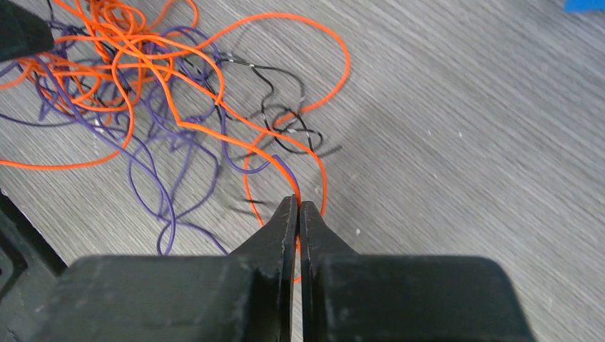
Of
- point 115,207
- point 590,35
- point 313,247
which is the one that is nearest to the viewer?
point 313,247

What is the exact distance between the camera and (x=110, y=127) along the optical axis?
0.714 feet

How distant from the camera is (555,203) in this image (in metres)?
0.16

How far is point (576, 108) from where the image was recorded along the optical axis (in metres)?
0.15

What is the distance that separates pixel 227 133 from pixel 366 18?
0.11 metres

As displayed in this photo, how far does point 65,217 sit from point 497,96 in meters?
0.30

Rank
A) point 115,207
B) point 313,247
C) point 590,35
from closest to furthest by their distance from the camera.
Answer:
1. point 313,247
2. point 590,35
3. point 115,207

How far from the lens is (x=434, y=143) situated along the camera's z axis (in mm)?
171

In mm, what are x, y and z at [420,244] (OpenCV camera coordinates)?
(66, 41, 174)

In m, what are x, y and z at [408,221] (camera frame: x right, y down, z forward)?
(0.059, 0.028, 0.175)

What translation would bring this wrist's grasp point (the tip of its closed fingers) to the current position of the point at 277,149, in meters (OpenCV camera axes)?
(-0.014, -0.031, 0.042)

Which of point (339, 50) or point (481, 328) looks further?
point (339, 50)

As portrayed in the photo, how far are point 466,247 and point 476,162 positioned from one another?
0.05m

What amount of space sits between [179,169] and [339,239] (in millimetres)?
148

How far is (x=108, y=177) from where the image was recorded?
0.22 m

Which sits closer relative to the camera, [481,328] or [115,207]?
[481,328]

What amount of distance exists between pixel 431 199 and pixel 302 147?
3.14 inches

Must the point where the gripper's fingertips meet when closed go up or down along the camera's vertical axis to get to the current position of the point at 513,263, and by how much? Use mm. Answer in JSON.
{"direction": "down", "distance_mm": 32}

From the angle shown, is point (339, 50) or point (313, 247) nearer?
point (313, 247)

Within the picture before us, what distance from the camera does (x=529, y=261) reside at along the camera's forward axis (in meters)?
0.16

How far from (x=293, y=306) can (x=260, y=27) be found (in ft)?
0.58

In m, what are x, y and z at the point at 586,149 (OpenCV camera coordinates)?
(0.143, -0.012, 0.155)

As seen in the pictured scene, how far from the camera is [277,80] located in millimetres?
190

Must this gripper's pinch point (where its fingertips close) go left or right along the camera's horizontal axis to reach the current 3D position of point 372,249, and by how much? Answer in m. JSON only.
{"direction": "right", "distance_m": 0.043}

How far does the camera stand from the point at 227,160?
19.8 cm

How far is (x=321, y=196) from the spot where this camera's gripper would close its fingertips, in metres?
0.04

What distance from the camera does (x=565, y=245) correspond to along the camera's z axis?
0.16 m
